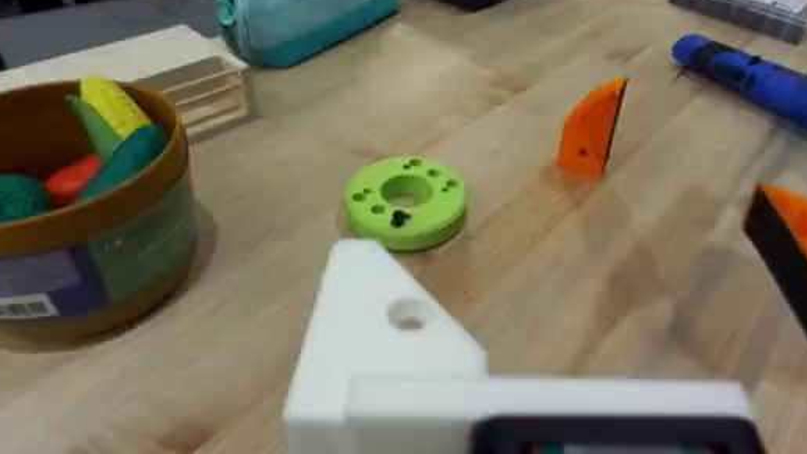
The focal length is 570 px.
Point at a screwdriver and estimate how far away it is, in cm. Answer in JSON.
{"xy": [793, 94], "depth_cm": 55.7}
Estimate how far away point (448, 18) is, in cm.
72.4
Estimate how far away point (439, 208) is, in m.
0.40
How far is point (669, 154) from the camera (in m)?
0.52
